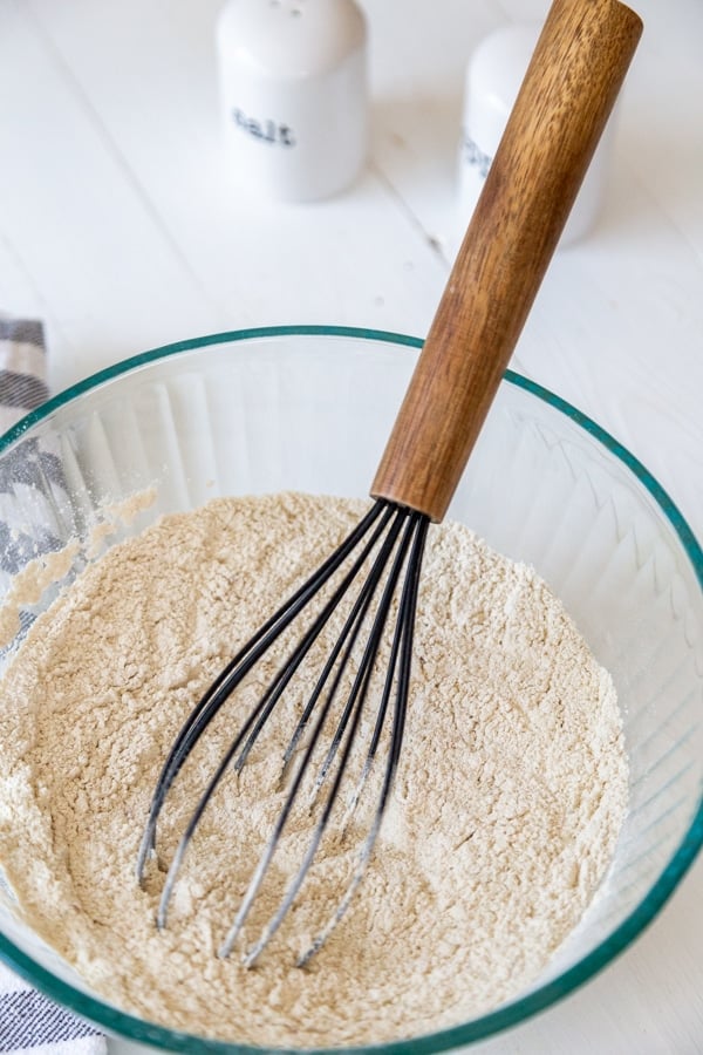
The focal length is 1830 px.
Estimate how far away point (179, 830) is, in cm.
56.2
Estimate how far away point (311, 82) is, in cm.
66.7
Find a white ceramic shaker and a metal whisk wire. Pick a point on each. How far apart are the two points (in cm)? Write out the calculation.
White ceramic shaker: at (493, 114), depth ≈ 66.3 cm
Metal whisk wire: at (387, 560), depth ≈ 53.8 cm
Difference across the image ≈ 16.5 cm
Depth difference = 66.3 - 53.8 = 12.5 cm
Distance = √(difference across the image² + depth difference²) = √(16.5² + 12.5²) = 20.7 cm
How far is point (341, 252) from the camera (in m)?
0.712
